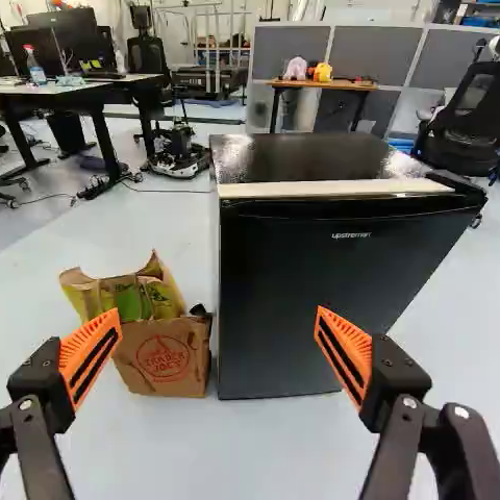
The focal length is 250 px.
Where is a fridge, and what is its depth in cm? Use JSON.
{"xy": [335, 221], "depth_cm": 41.7}
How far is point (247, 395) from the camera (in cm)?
87.8
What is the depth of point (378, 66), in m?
2.466
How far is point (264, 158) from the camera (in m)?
0.550
